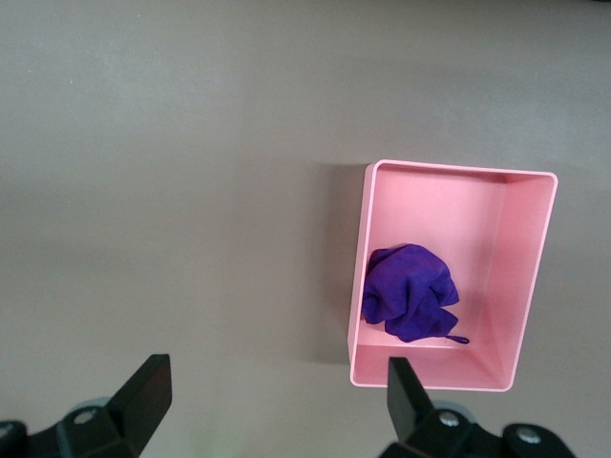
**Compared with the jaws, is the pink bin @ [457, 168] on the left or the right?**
To reach the pink bin @ [457, 168], the hand has to go right.

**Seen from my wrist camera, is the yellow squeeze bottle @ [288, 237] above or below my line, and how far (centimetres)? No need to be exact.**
No yellow squeeze bottle in view, so I can't say.

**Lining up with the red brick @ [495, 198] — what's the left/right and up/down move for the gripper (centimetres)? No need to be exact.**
I can't answer that: there isn't a red brick in the photo.

